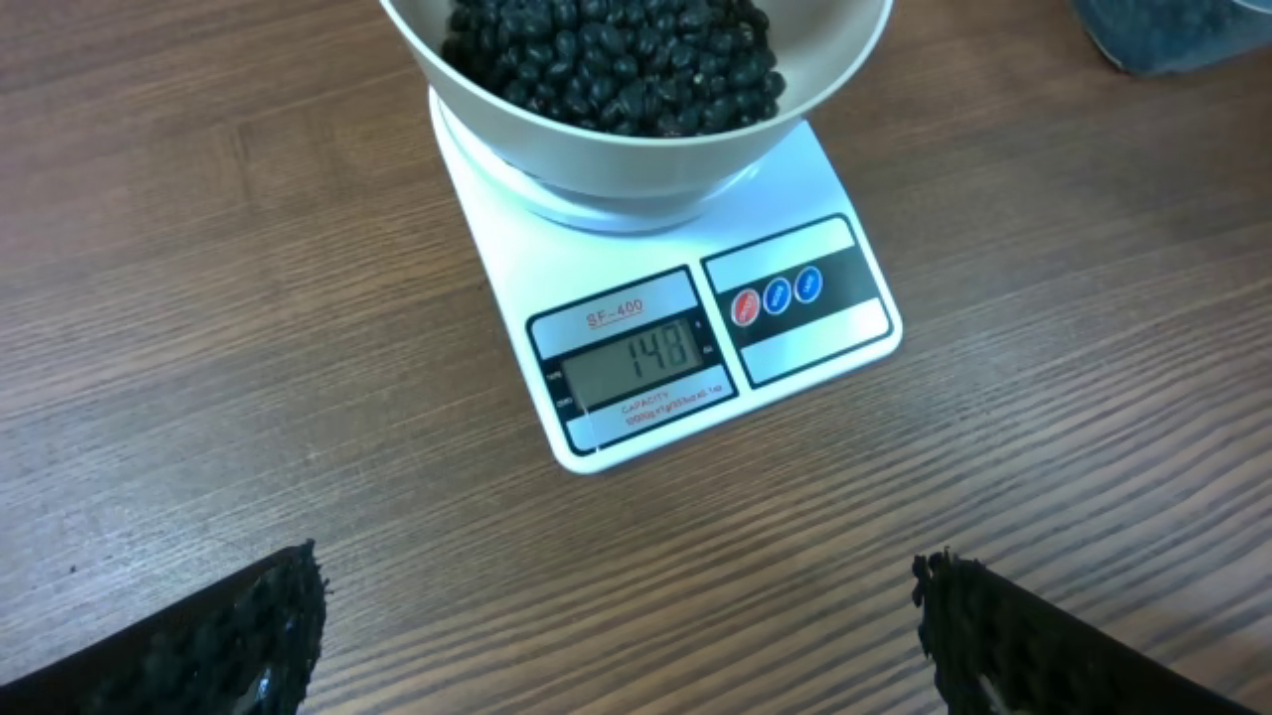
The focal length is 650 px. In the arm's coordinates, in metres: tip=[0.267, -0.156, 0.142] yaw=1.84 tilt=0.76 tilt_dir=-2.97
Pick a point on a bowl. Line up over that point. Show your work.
Bowl: pixel (595, 179)
Going straight down, the gripper lands at: (595, 568)
Error right in the picture ~ -0.006 m
Error up in the picture ~ 0.115 m
Picture right, in the arm's axes = (cos(yaw), sin(yaw)) = (cos(1.84), sin(1.84)) = (-0.266, 0.964)
Picture up, in the arm's axes = (-sin(yaw), cos(yaw)) = (-0.964, -0.266)
Move = error right * picture right + error up * picture up = -0.006 * (-0.266, 0.964) + 0.115 * (-0.964, -0.266) = (-0.109, -0.036) m
Target = tip + move = (0.267, -0.156) + (-0.109, -0.036) = (0.158, -0.192) m
Length of the move = sqrt((-0.109)**2 + (-0.036)**2) = 0.115 m
Lined up already (within 0.02 m)? 0.115 >= 0.02, so no
